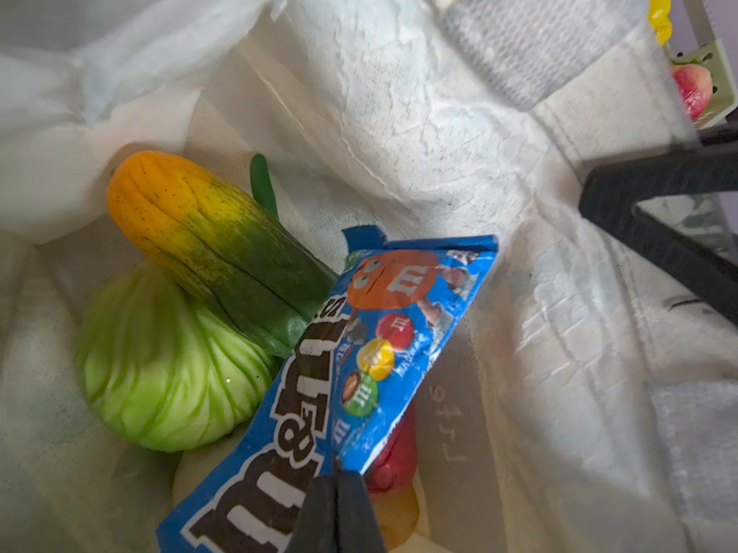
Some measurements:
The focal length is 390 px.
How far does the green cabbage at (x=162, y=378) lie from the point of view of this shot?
roughly 0.162 meters

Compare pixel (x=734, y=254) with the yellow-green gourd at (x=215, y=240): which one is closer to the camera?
pixel (x=734, y=254)

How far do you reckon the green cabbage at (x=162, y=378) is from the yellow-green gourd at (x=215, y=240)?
roughly 0.062 meters

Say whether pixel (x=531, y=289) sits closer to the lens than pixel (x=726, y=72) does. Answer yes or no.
yes

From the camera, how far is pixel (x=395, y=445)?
roughly 0.181 meters

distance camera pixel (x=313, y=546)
roughly 0.069 meters

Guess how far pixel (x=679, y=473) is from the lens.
roughly 0.132 meters

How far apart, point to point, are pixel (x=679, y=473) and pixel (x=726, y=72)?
roughly 0.438 meters

